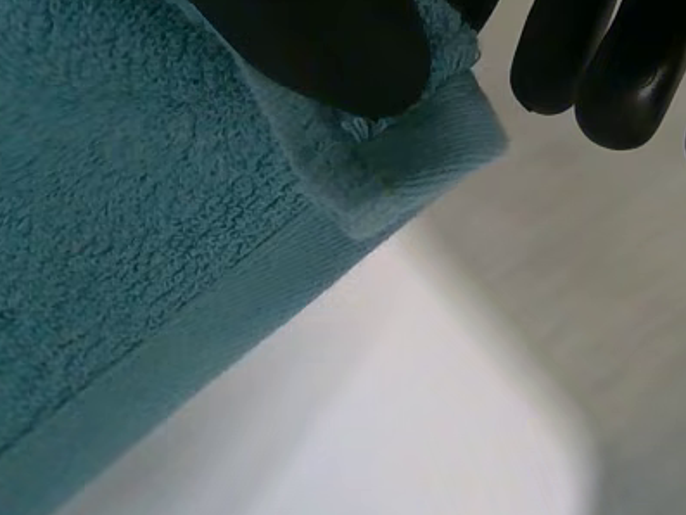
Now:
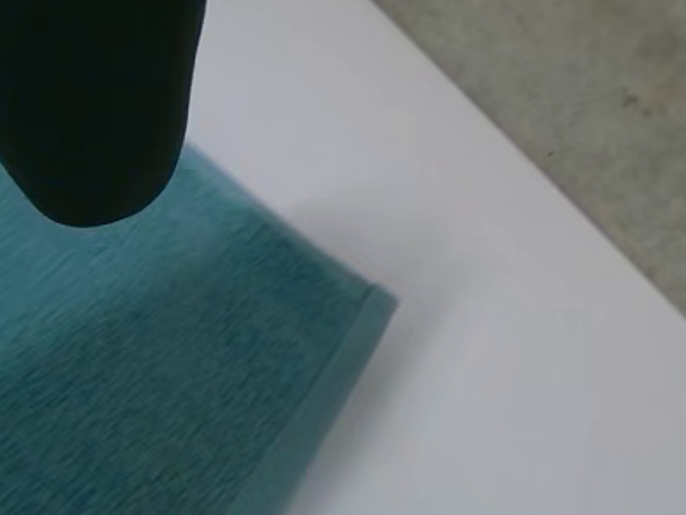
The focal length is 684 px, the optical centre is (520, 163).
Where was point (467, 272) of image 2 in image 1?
[291, 404]
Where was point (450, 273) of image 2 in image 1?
[269, 409]
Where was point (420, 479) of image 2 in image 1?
out of view
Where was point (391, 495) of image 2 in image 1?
out of view
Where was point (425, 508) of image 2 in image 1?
out of view
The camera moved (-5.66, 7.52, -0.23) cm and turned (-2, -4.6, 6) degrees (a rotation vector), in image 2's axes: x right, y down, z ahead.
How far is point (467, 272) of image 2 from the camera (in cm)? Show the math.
Match in image 1: (291, 404)
Lens distortion: small
With the camera's turn undone = (291, 404) rotated by (2, 4.6, -6) degrees = (377, 392)
Disparity in y = 392 - 272 = 120 px
Pixels from centre = 392 - 163 = 229 px
Depth = (focal length · move down - pixels from centre · move ahead) / disparity = (684 · 7.52 - 229 · (-0.23)) / 120 = (5143.68 - (-52.67)) / 120 = 5196.35 / 120 = 43.3 cm
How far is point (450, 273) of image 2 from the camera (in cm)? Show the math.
Match in image 1: (269, 409)
Lens distortion: small
With the camera's turn undone = (269, 409) rotated by (2, 4.6, -6) degrees = (357, 398)
Disparity in y = 398 - 273 = 125 px
Pixels from centre = 398 - 163 = 235 px
Depth = (focal length · move down - pixels from centre · move ahead) / disparity = (684 · 7.52 - 235 · (-0.23)) / 125 = (5143.68 - (-54.05)) / 125 = 5197.73 / 125 = 41.6 cm
